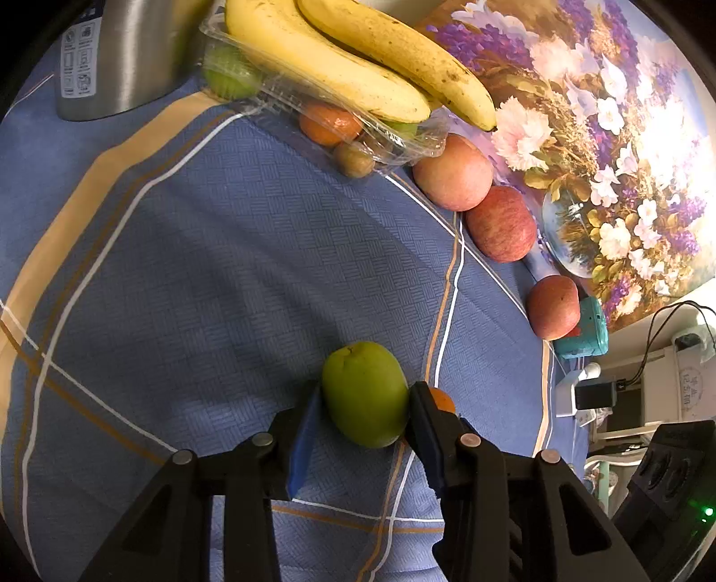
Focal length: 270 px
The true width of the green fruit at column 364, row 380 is 36 mm.
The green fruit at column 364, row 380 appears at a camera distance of 109 mm.
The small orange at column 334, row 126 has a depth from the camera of 146 mm.
